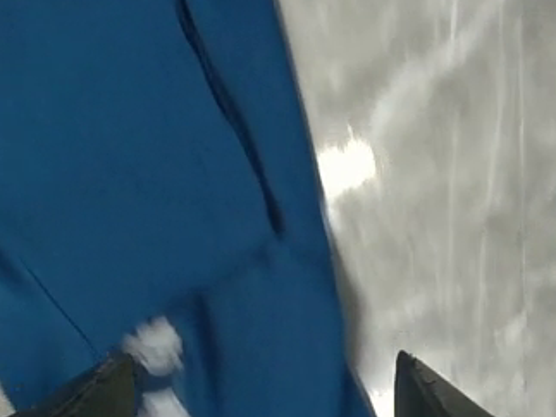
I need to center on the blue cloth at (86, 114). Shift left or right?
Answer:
Left!
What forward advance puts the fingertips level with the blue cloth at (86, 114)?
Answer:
Roughly 21.8cm.
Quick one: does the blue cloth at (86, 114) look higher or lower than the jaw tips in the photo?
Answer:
Higher.
